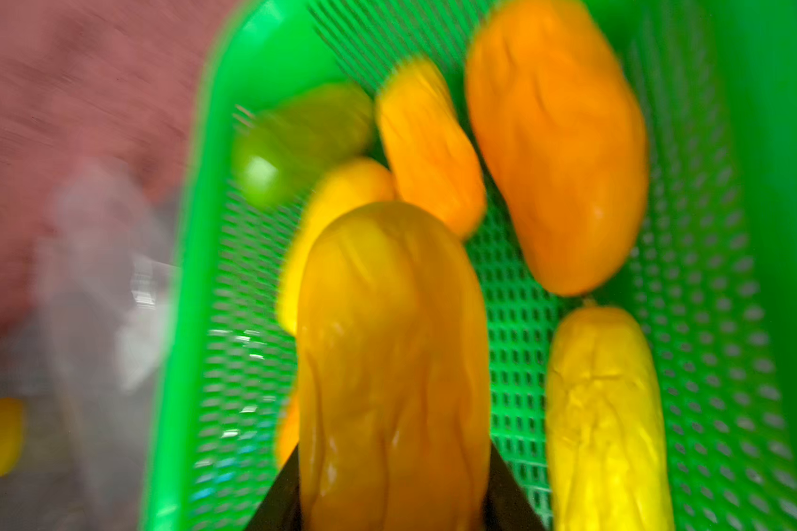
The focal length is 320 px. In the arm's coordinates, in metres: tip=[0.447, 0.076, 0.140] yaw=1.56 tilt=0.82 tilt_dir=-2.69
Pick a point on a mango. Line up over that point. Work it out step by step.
Mango: at (392, 372)
Where the gripper would land: (395, 447)
Error right in the image ≈ 0.013 m
Error up in the image ≈ 0.021 m
Image right, in the arm's axes = (cos(yaw), sin(yaw)) = (cos(1.56), sin(1.56)) = (0.011, 1.000)
Image up, in the arm's axes = (-sin(yaw), cos(yaw)) = (-1.000, 0.011)
Move = error right × image right + error up × image up = 0.013 × (0.011, 1.000) + 0.021 × (-1.000, 0.011) = (-0.021, 0.013) m
Goal = tip + move = (0.447, 0.076) + (-0.021, 0.013) = (0.426, 0.089) m
Distance to move = √((-0.021)² + 0.013²) = 0.025 m
Lined up to begin with (within 0.02 m)? 0.025 ≥ 0.02, so no
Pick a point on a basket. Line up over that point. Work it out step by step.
Basket: at (182, 333)
Where the gripper would land: (395, 447)
Error right in the image ≈ -0.141 m
Error up in the image ≈ 0.034 m
Image right, in the arm's axes = (cos(yaw), sin(yaw)) = (cos(1.56), sin(1.56)) = (0.011, 1.000)
Image up, in the arm's axes = (-sin(yaw), cos(yaw)) = (-1.000, 0.011)
Move = error right × image right + error up × image up = -0.141 × (0.011, 1.000) + 0.034 × (-1.000, 0.011) = (-0.036, -0.141) m
Goal = tip + move = (0.447, 0.076) + (-0.036, -0.141) = (0.411, -0.065) m
Distance to move = √((-0.036)² + (-0.141)²) = 0.146 m
Lined up to begin with (within 0.02 m)? 0.146 ≥ 0.02, so no
